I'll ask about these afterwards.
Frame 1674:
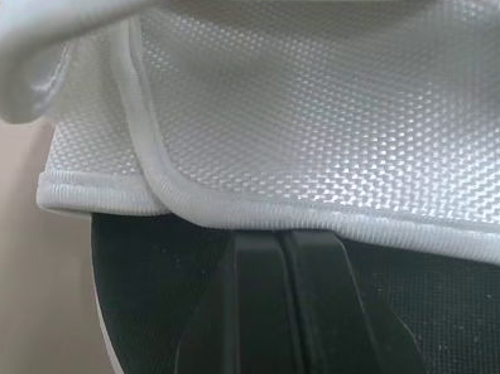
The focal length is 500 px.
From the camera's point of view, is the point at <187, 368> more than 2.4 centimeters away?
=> yes
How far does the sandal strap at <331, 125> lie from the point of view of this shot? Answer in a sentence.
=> The z-distance from the camera to the sandal strap at <331, 125> is 9.4 centimeters.
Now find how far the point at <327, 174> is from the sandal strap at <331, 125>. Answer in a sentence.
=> The distance from the sandal strap at <331, 125> to the point at <327, 174> is 1.1 centimeters.
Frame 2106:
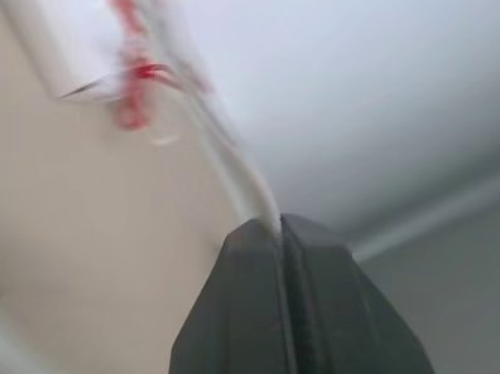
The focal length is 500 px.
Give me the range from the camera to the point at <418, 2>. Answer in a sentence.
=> The image puts the point at <418, 2> at a depth of 91.6 centimeters.
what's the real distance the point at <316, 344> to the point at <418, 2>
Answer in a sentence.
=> distance from the point at <316, 344> to the point at <418, 2> is roughly 97.1 centimeters
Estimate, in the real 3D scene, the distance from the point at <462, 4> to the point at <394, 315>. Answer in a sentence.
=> Taking depth into account, the point at <462, 4> and the point at <394, 315> are 100.3 centimeters apart.
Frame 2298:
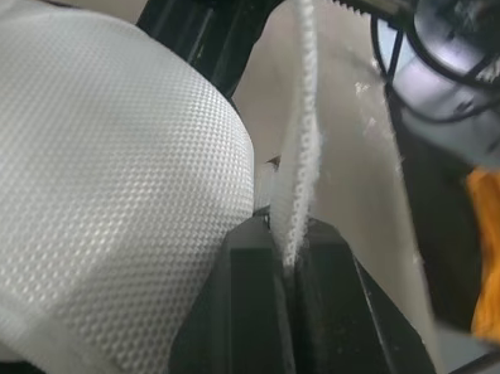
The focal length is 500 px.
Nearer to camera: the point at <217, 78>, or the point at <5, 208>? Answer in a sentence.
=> The nearer to the camera, of the point at <217, 78> and the point at <5, 208>, is the point at <5, 208>.
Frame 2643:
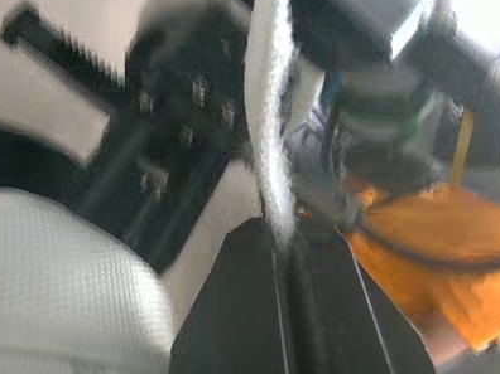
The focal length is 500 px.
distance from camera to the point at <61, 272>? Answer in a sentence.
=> The distance between the lens and the point at <61, 272> is 8.2 centimeters.
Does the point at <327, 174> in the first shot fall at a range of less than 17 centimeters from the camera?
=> yes
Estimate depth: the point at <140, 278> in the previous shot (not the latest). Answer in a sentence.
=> The z-distance from the camera to the point at <140, 278> in the previous shot (not the latest) is 7.8 centimeters.
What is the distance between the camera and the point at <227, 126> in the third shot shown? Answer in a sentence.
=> The point at <227, 126> in the third shot shown appears at a camera distance of 11.5 centimeters.
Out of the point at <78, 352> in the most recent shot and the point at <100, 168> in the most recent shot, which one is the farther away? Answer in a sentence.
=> Of the point at <78, 352> in the most recent shot and the point at <100, 168> in the most recent shot, the more remote from the camera is the point at <100, 168> in the most recent shot.
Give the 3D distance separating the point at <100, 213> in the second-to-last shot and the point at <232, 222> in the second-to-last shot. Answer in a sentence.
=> Measured in 3D, the distance from the point at <100, 213> in the second-to-last shot to the point at <232, 222> in the second-to-last shot is 2.6 centimeters.
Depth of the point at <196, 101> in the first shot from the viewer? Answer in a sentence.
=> The point at <196, 101> in the first shot appears at a camera distance of 9.8 centimeters.
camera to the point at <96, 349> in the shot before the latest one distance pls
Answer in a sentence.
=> Relative to the camera, the point at <96, 349> in the shot before the latest one sits at a depth of 7.0 centimeters.
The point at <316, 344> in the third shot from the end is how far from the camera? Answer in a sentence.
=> The distance from the camera to the point at <316, 344> in the third shot from the end is 6.1 centimeters.
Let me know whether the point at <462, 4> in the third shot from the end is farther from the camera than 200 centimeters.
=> no
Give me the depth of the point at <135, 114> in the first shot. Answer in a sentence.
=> The distance between the camera and the point at <135, 114> in the first shot comes out to 9.8 centimeters.
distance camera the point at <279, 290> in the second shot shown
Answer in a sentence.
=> From where the picture was taken, the point at <279, 290> in the second shot shown is about 7.0 centimeters away.
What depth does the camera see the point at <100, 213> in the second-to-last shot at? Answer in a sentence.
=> Measured from the camera, the point at <100, 213> in the second-to-last shot is 8.0 centimeters away.
